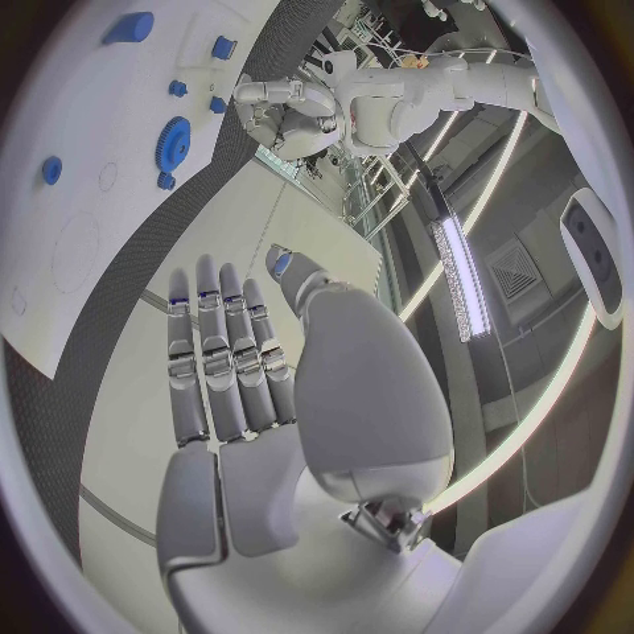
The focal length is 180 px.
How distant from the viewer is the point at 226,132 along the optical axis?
0.28 m

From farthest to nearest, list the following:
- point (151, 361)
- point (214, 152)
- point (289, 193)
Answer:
point (289, 193) > point (151, 361) > point (214, 152)

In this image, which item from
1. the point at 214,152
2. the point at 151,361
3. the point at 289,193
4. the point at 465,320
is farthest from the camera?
the point at 289,193

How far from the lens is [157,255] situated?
261mm

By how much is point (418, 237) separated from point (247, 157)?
2890 millimetres

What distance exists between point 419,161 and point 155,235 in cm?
88.5

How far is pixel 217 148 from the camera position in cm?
28.1

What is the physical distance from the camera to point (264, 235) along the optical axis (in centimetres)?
117.3

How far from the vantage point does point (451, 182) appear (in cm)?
242.6

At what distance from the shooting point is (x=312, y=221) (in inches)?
50.47

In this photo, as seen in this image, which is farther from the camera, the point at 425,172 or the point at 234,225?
the point at 234,225

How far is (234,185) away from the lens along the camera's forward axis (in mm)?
1070

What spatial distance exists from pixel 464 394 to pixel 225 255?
2796 mm

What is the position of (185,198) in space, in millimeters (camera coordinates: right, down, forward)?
(-246, -187, 271)

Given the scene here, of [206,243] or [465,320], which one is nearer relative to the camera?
[465,320]

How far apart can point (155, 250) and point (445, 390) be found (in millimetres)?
2704

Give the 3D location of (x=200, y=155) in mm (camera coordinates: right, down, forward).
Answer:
(-198, -234, 233)

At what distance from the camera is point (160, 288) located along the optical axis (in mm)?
943

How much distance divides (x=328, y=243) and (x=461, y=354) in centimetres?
204.4

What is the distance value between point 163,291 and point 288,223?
957 millimetres

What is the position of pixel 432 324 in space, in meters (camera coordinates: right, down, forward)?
(1.730, 0.077, 2.205)

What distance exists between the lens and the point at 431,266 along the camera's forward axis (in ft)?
7.42
